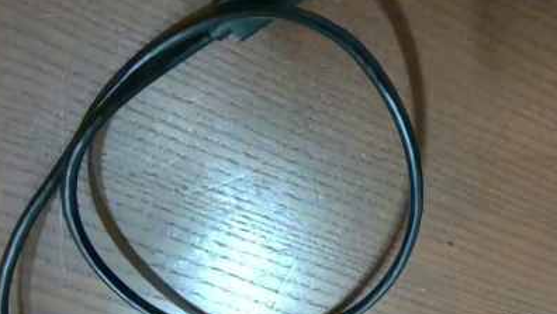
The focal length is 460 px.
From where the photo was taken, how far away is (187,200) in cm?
17.5

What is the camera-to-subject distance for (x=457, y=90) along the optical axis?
15.6 cm

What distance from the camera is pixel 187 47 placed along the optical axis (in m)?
0.152

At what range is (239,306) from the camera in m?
0.191

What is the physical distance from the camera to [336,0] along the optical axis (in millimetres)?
148

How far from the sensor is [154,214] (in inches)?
6.99

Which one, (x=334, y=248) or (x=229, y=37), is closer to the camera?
(x=229, y=37)

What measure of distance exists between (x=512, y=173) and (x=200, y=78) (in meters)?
0.120

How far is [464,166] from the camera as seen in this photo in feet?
0.543

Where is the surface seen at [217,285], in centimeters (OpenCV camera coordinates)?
(-2.4, 5.2, 18.8)

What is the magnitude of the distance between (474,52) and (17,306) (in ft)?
0.656

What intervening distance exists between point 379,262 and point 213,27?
4.26 inches

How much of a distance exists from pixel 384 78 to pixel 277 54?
0.036 meters

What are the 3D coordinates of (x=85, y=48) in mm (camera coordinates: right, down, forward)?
(-60, -34, 157)

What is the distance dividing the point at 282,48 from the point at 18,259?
12.8cm

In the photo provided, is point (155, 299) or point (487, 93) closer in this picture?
point (487, 93)

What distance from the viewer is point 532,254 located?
177 mm

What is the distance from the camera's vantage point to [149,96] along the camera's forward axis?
16.2 cm

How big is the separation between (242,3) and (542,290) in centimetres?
16.9

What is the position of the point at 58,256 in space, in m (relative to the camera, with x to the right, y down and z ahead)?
(-0.083, 0.038, 0.185)
